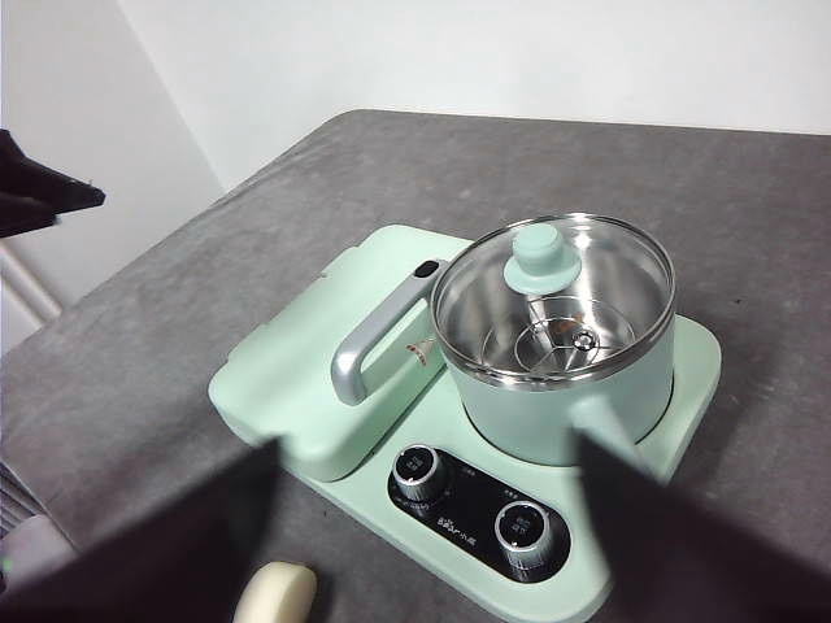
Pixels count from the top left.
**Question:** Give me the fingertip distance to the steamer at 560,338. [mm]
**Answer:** From the end effector fingertips to the steamer at 560,338 it is 284 mm.

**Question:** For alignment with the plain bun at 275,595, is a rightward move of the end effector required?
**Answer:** Nope.

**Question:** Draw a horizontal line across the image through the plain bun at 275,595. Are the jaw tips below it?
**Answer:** Nope.

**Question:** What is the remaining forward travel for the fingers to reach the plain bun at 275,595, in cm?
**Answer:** Along the gripper's pointing direction, the plain bun at 275,595 lies ahead of the fingertips by 19.4 cm.

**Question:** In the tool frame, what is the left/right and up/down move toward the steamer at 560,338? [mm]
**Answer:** To center the steamer at 560,338 on the tool axis, the gripper moves 90 mm right and 88 mm down.

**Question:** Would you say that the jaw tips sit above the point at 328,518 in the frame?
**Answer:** Yep.

